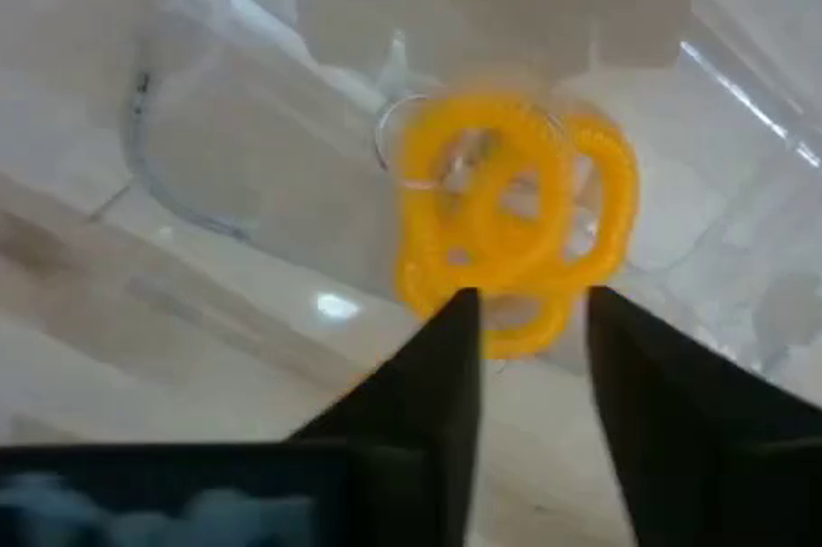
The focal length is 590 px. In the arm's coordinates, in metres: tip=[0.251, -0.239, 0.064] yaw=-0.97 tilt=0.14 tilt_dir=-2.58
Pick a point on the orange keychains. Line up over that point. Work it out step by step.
Orange keychains: at (510, 219)
Going straight down, the gripper lands at: (528, 180)
Error right in the image: about -0.004 m
Error up in the image: about -0.013 m
Image right, in the arm's axes = (cos(yaw), sin(yaw)) = (cos(-0.97), sin(-0.97)) = (0.565, -0.825)
Image up, in the arm's axes = (-sin(yaw), cos(yaw)) = (0.825, 0.565)
Move = error right * image right + error up * image up = -0.004 * (0.565, -0.825) + (-0.013) * (0.825, 0.565) = (-0.013, -0.004) m
Goal = tip + move = (0.251, -0.239) + (-0.013, -0.004) = (0.238, -0.243) m
Distance to move = sqrt((-0.013)^2 + (-0.004)^2) = 0.014 m
Lined up to begin with (within 0.02 m)? 0.014 < 0.02, so yes
